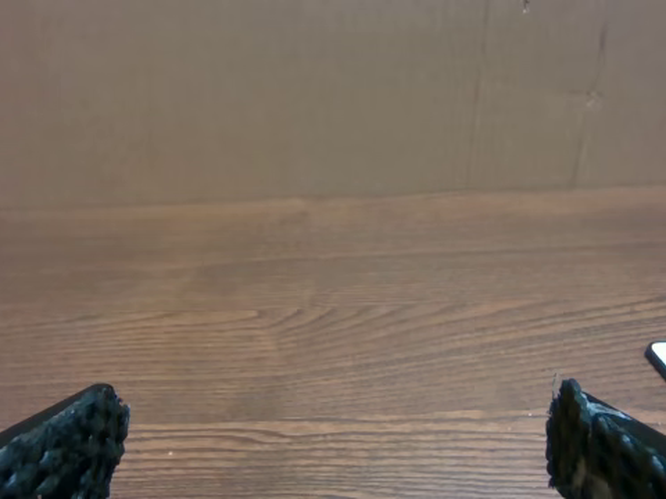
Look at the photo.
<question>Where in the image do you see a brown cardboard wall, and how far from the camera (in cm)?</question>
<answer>(312,96), 57 cm</answer>
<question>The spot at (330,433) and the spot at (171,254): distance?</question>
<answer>About 31 cm, straight-line.</answer>
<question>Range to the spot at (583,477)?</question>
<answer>8 cm.</answer>
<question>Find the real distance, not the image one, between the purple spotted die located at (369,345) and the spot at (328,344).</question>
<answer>I can't answer that: there isn't a purple spotted die in the photo.</answer>
